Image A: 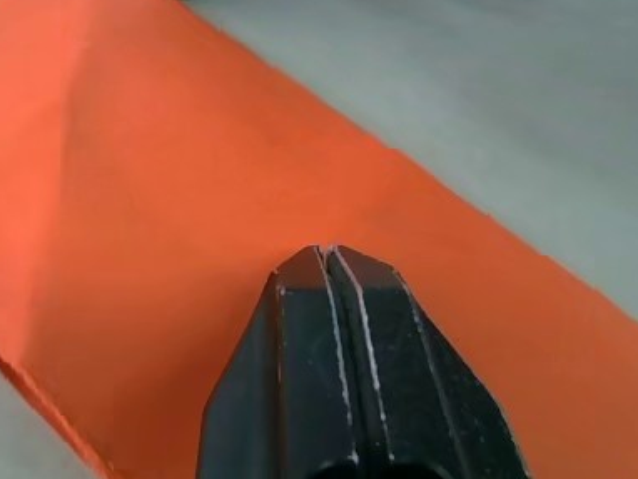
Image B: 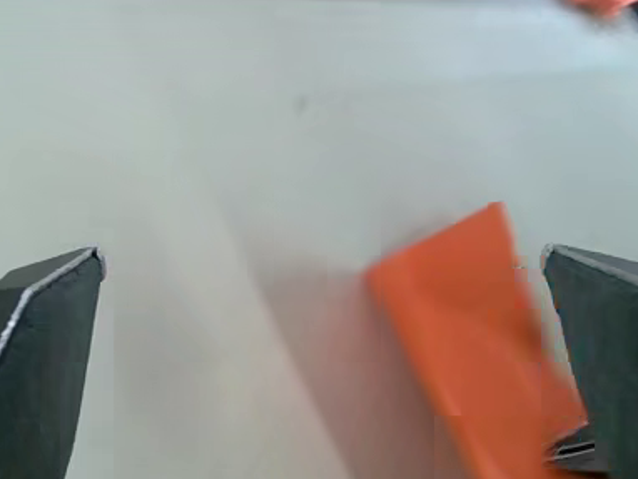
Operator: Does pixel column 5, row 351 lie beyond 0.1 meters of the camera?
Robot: no
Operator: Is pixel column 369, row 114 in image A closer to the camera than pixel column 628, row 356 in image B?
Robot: no
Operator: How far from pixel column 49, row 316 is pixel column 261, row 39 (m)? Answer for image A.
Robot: around 0.069 meters
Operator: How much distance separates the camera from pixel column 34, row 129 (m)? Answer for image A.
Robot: around 0.106 meters
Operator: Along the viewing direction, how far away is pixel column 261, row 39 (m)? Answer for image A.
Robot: around 0.129 meters
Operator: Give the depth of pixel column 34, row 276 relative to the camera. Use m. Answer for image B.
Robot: around 0.079 meters
